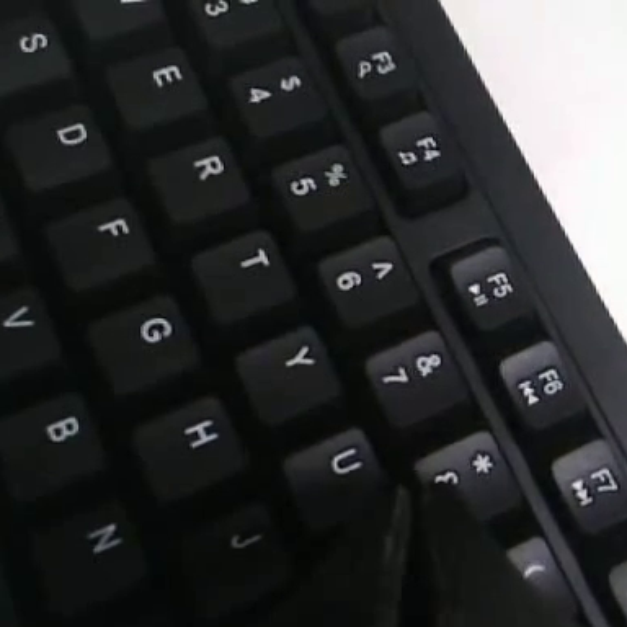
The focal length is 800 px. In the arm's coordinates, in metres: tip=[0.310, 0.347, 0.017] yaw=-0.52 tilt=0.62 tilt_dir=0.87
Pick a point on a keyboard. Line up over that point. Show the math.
Keyboard: at (232, 273)
Spot straight below the gripper: (403, 584)
Offset right in the picture ≈ -0.030 m
Offset up in the picture ≈ 0.050 m
Picture right, in the arm's axes = (cos(yaw), sin(yaw)) = (cos(-0.52), sin(-0.52)) = (0.868, -0.497)
Picture up, in the arm's axes = (-sin(yaw), cos(yaw)) = (0.497, 0.868)
Move = offset right × picture right + offset up × picture up = -0.030 × (0.868, -0.497) + 0.050 × (0.497, 0.868) = (-0.001, 0.058) m
Target = tip + move = (0.310, 0.347) + (-0.001, 0.058) = (0.309, 0.405) m
Length of the move = √((-0.001)² + 0.058²) = 0.058 m
Lined up before the move (within 0.02 m)? 0.058 ≥ 0.02, so no
